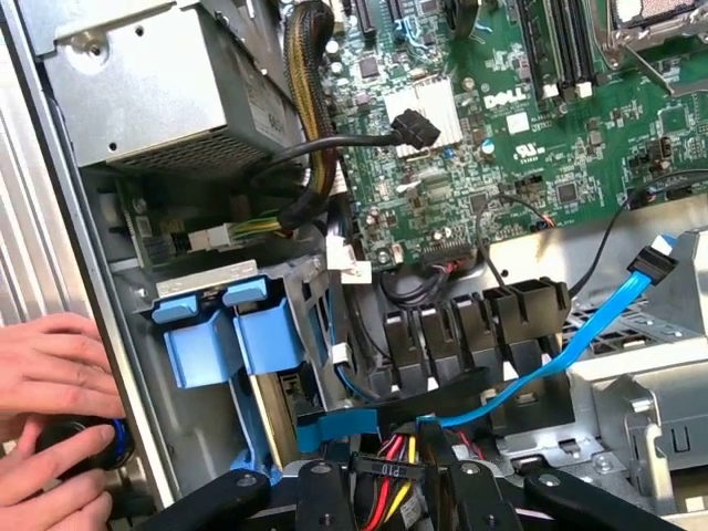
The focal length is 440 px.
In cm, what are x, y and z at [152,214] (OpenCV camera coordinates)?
(-9.5, -2.7, 20.4)

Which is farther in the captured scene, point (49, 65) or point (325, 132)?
point (325, 132)

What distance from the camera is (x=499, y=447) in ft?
0.764

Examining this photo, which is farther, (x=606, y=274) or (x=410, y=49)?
(x=606, y=274)

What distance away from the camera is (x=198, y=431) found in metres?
0.219

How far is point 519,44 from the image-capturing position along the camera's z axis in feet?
0.933

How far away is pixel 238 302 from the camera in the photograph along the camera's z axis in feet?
0.575

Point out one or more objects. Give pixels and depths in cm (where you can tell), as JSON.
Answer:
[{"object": "disk", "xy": [270, 403], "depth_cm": 19.1}, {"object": "blue data cable", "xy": [602, 318]}]

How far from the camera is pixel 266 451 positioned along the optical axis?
0.218 metres

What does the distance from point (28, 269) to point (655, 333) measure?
0.459 metres

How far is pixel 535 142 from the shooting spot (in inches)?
11.50

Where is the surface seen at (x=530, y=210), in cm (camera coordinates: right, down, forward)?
(12.2, -4.1, 29.9)

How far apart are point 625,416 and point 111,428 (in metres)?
0.343

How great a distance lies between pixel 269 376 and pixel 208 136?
0.102 meters

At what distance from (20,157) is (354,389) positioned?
1.097 ft

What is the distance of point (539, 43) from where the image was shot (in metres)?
0.270

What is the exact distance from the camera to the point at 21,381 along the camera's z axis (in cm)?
30.2

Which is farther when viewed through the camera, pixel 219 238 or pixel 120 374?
pixel 219 238
